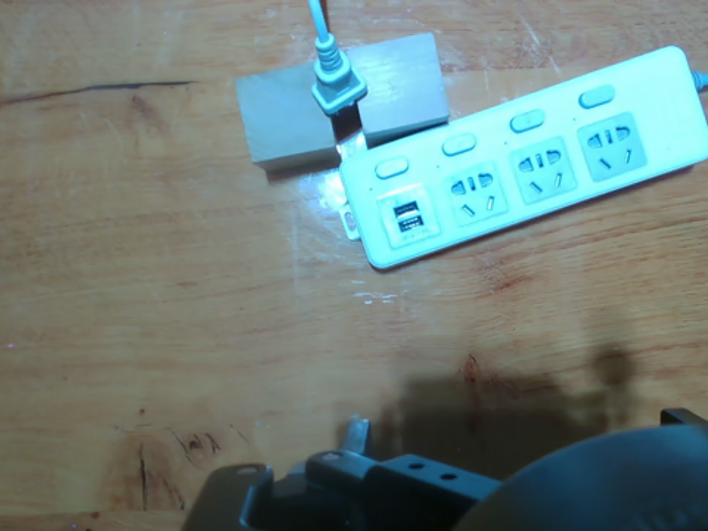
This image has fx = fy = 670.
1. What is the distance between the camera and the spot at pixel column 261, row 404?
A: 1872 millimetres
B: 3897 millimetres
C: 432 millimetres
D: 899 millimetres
C: 432 millimetres
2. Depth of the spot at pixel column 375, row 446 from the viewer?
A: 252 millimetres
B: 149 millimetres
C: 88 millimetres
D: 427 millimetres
D: 427 millimetres
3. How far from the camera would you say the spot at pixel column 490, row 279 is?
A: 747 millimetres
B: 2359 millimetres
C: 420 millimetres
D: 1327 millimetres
C: 420 millimetres
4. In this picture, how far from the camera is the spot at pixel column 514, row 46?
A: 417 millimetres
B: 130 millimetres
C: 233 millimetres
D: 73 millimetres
A: 417 millimetres
